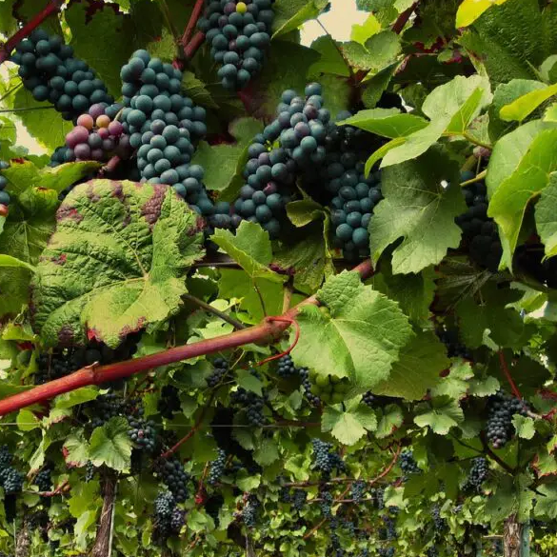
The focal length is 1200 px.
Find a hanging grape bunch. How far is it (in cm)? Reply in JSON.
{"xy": [169, 133], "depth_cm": 87.0}
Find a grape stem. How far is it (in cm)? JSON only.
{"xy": [111, 372], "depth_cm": 85.8}
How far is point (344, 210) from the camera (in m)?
0.87
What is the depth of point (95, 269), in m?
0.86
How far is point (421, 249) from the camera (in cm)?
84.0
